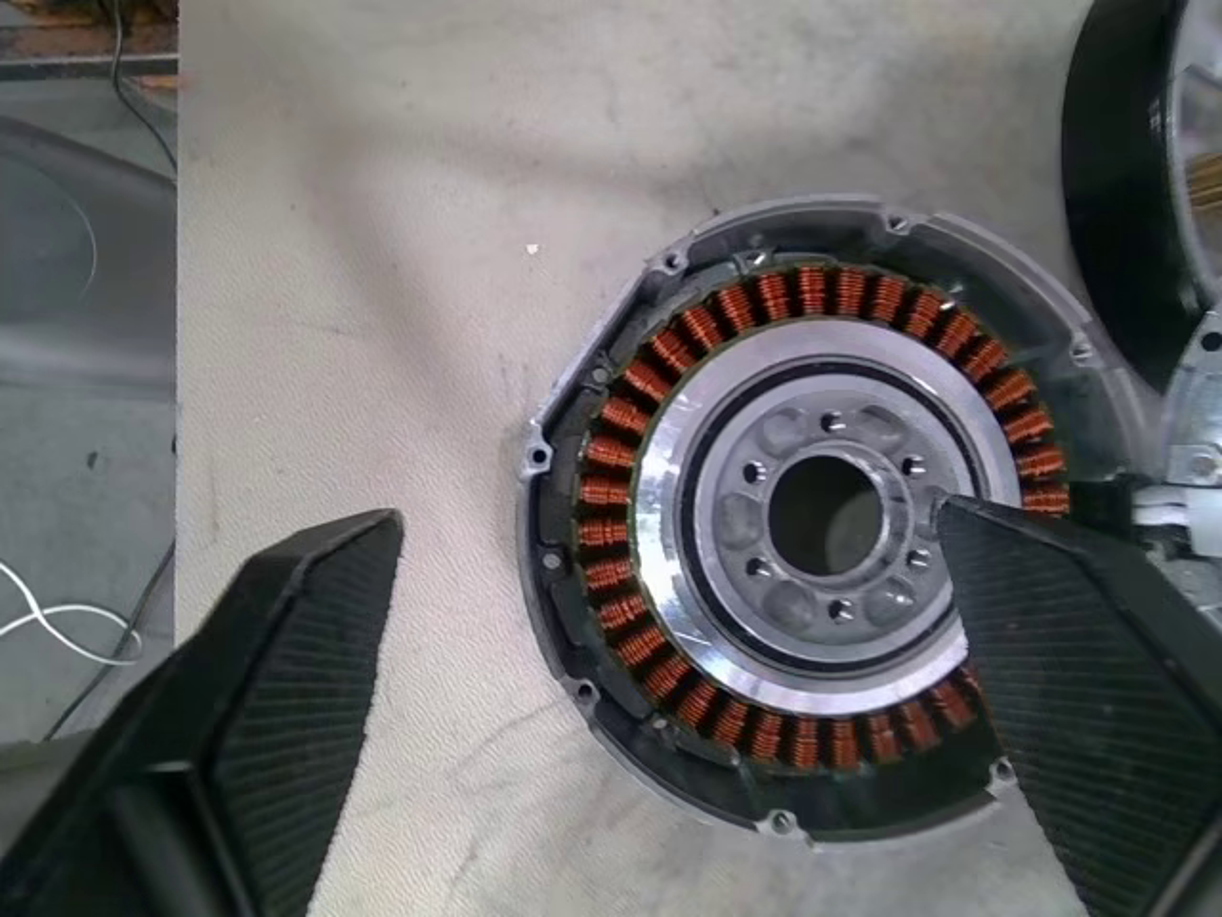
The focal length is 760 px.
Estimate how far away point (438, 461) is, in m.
0.135
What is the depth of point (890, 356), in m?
0.118
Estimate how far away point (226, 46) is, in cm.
13.3
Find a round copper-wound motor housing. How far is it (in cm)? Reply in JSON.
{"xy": [814, 524], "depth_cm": 12.0}
